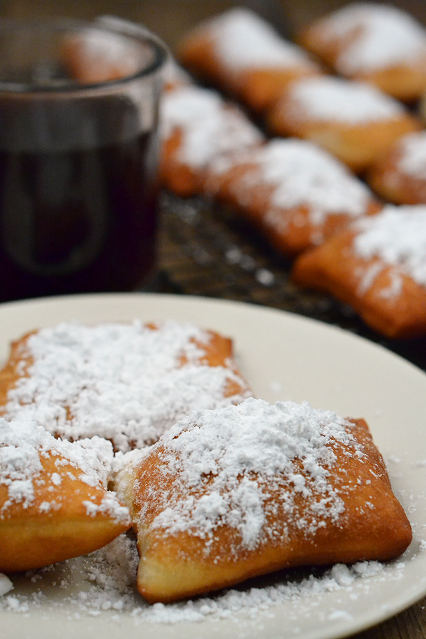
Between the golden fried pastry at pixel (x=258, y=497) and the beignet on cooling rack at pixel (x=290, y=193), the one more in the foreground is the golden fried pastry.
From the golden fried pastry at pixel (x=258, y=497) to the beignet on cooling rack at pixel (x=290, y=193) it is 0.270 m.
